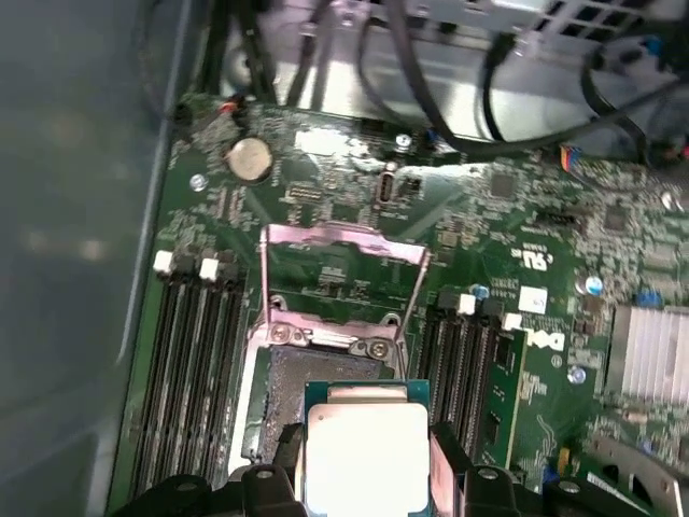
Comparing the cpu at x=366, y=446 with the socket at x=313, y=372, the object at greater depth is the socket.
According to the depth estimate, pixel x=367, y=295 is 20.5 cm from the camera.
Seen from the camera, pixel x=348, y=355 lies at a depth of 19.9 cm.
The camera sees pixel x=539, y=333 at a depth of 20.6 cm.
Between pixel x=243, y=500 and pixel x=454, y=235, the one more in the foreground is pixel x=243, y=500.
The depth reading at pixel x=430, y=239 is 20.7 cm.
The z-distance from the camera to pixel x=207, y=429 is 19.9 cm.
